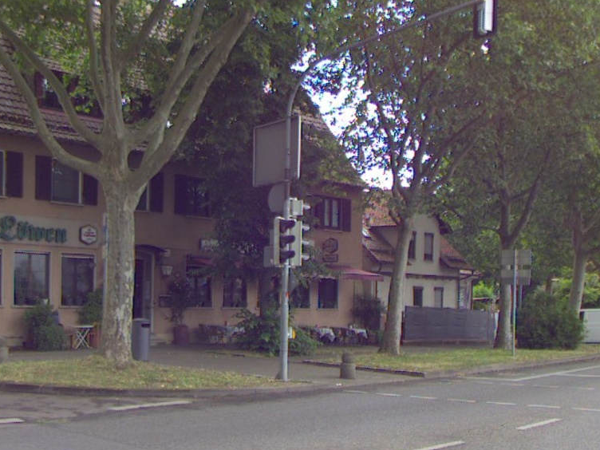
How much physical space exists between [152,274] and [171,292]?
37.1 inches

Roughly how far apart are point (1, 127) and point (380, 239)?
63.9 ft

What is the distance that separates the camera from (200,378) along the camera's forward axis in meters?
14.3

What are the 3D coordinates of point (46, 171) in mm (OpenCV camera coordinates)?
(-8017, -1631, 24257)

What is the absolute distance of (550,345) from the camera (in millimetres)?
30215

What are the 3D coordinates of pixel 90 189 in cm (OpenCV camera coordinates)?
(-688, -112, 2530)

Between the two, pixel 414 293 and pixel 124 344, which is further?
pixel 414 293

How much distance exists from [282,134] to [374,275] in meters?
21.5

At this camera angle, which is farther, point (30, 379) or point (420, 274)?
point (420, 274)

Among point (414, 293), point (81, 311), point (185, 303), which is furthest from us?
point (414, 293)

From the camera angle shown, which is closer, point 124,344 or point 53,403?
point 53,403

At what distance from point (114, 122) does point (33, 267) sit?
593 inches

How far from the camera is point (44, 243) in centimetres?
2407

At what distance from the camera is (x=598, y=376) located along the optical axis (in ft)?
59.7

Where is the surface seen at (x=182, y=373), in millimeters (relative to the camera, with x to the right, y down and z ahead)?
(-2236, 2670, 14493)

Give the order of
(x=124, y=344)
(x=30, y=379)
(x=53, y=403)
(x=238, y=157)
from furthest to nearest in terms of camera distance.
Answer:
(x=238, y=157) > (x=124, y=344) > (x=30, y=379) > (x=53, y=403)

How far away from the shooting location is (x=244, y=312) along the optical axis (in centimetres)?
2484

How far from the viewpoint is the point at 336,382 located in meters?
15.5

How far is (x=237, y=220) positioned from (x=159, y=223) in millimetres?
4738

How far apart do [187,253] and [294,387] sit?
14517 millimetres

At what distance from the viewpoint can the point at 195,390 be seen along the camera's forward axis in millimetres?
13588

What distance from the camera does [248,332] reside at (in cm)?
2456

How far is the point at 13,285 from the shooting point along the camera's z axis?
28.4m
